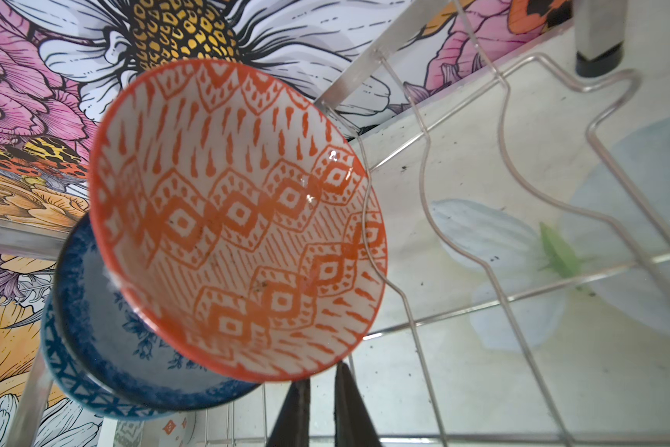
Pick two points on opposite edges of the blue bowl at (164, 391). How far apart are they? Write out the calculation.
True size ≈ 8.5 cm
Edges: (57, 264), (202, 408)
Size in the image = √((202 − 57)² + (408 − 264)²) = 204 px
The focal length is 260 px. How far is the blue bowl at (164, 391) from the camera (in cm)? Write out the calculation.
Depth = focal length × true size ÷ size in the image = 260 × 8.5 ÷ 204 = 10.8 cm
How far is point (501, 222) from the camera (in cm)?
13.9
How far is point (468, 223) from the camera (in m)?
0.15
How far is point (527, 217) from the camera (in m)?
0.13
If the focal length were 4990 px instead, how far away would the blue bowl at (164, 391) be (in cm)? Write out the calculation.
Depth = focal length × true size ÷ size in the image = 4990 × 8.5 ÷ 204 = 207.9 cm
